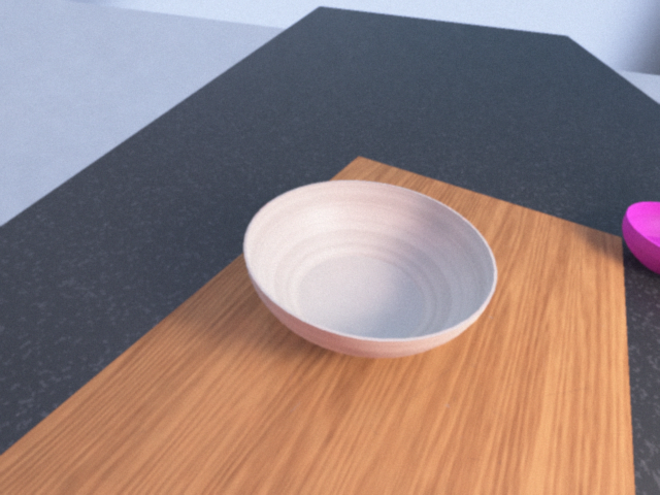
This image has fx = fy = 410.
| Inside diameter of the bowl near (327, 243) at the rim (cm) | 17.0 |
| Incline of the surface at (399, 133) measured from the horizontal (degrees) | 0 |
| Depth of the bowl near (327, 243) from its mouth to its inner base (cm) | 5.3 |
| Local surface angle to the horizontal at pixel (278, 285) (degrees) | 43 |
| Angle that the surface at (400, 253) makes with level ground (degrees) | 40 |
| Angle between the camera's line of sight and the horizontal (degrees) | 38 |
